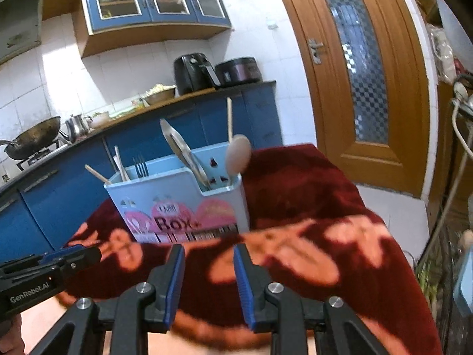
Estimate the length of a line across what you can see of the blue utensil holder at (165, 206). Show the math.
Real size: about 12.7 cm
Edges: (167, 156), (186, 241)
Size in pixels = sqrt((186 - 167)^2 + (241 - 156)^2) = 87 px
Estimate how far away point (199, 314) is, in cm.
17.5
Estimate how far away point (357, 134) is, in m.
1.055
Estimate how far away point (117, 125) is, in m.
0.694
